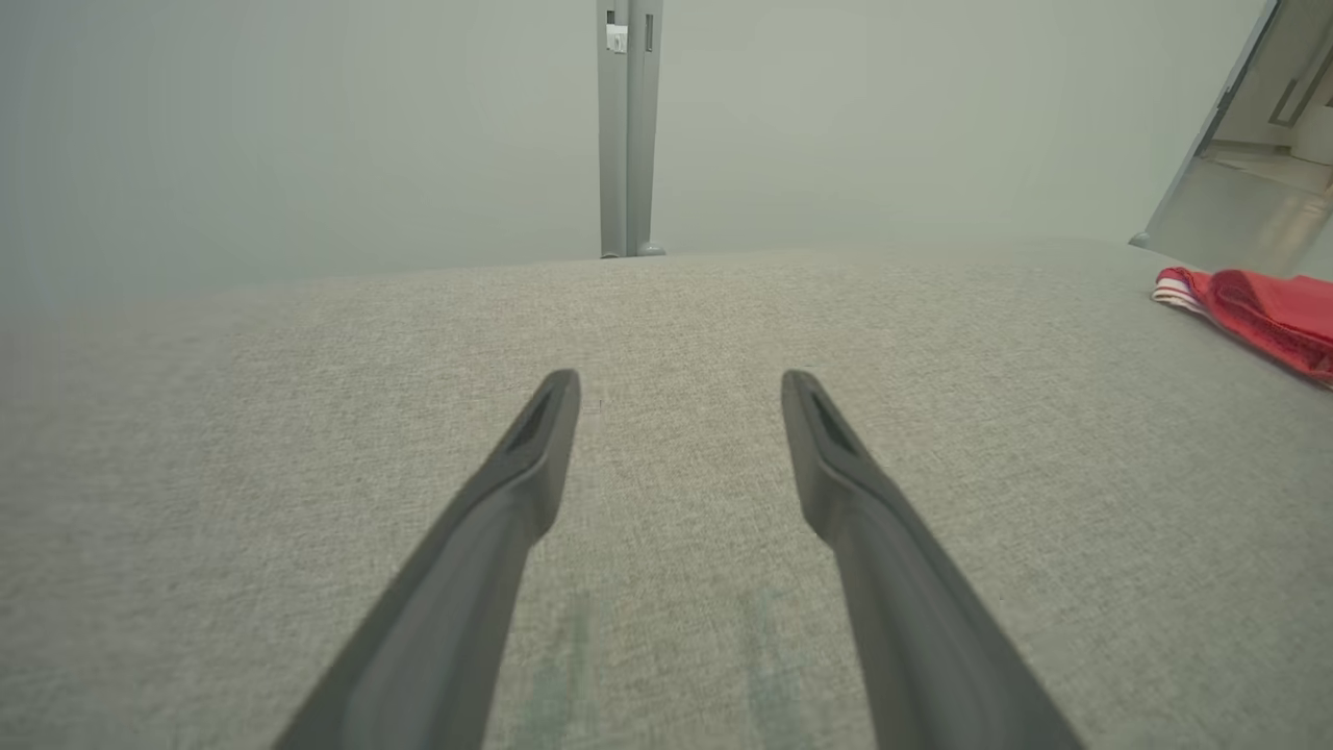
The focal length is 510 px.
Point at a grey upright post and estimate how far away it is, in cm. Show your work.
Location: (617, 125)
Edge pixels: (598, 129), (656, 128)
Span in pixels = √((656 − 598)² + (129 − 128)²) = 58 px
Actual span ≈ 7.0 cm
Distance from the camera = focal length × actual span ÷ span in pixels = 510 × 7.0 ÷ 58 = 61.6 cm
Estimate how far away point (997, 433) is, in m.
0.208
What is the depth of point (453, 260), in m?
0.615
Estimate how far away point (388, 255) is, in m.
0.591
